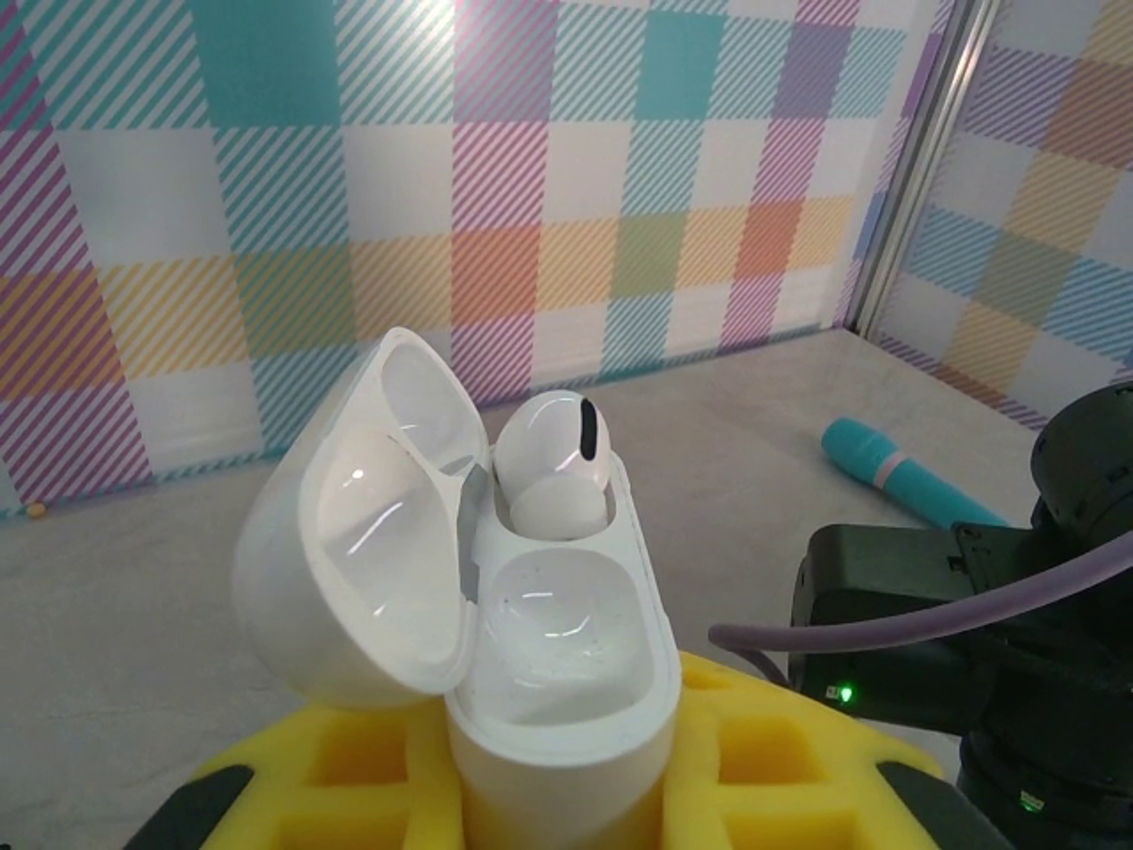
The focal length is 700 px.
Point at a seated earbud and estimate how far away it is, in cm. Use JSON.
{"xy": [553, 447], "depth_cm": 8.5}
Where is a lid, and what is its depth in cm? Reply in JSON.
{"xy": [356, 610], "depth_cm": 5.4}
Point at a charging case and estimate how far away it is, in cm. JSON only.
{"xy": [386, 585], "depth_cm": 6.1}
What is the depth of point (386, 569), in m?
0.062
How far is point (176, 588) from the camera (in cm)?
45.7
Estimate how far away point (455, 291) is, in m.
0.621
